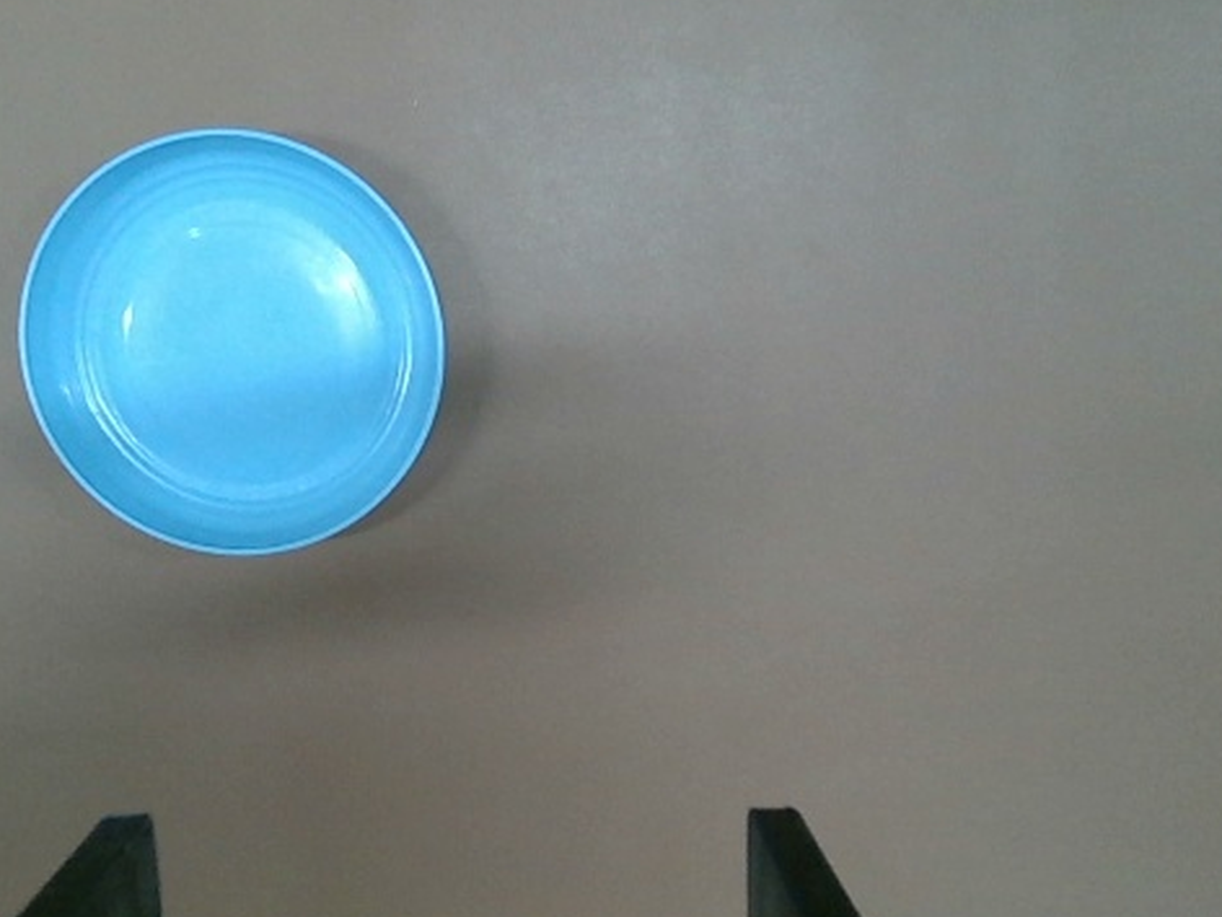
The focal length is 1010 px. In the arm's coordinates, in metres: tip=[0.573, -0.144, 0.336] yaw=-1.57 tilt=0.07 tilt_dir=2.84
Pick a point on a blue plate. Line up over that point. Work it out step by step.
Blue plate: at (236, 340)
Going straight down, the gripper lands at: (505, 458)
Gap right in the image ≈ -0.128 m
Gap up in the image ≈ 0.060 m
Image right, in the arm's axes = (cos(yaw), sin(yaw)) = (cos(-1.57), sin(-1.57)) = (0.001, -1.000)
Image up, in the arm's axes = (-sin(yaw), cos(yaw)) = (1.000, 0.001)
Move = gap right · image right + gap up · image up = -0.128 · (0.001, -1.000) + 0.060 · (1.000, 0.001) = (0.060, 0.128) m
New position = tip + move = (0.573, -0.144) + (0.060, 0.128) = (0.633, -0.016) m
Length of the move = √(0.060² + 0.128²) = 0.141 m
Lined up before the move (within 0.02 m)? 0.141 ≥ 0.02, so no
